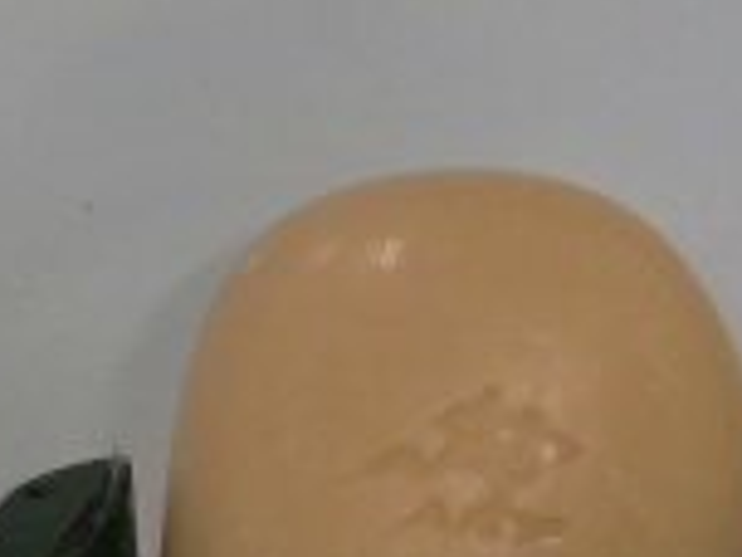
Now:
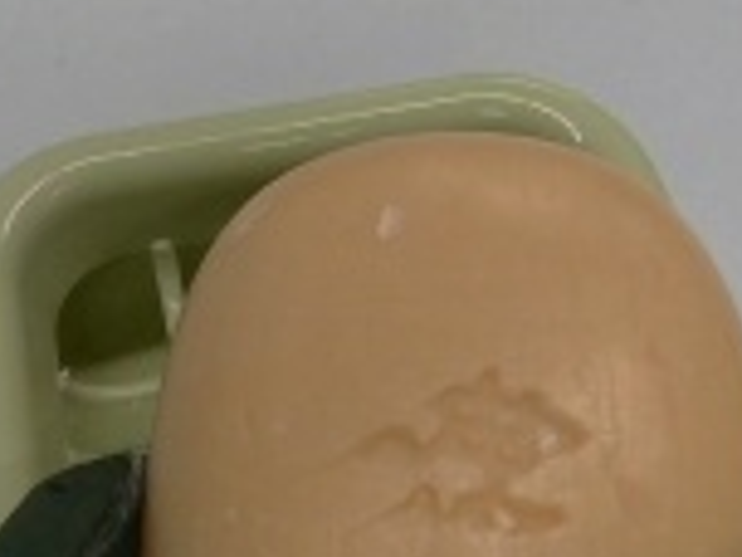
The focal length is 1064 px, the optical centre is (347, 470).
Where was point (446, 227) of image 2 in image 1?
moved
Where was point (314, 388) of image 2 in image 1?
moved
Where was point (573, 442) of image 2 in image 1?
moved
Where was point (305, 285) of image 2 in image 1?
moved
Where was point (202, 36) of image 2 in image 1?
out of view
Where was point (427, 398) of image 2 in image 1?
moved
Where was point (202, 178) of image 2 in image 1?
out of view
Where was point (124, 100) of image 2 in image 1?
out of view
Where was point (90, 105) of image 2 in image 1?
out of view
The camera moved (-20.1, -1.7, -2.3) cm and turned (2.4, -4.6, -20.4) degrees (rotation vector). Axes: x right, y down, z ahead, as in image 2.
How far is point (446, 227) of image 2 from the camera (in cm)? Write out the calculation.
In image 1: it moved, so can't triangulate
Estimated depth ≈ 8.8 cm
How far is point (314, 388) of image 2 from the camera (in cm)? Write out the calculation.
In image 1: it moved, so can't triangulate
Estimated depth ≈ 8.2 cm
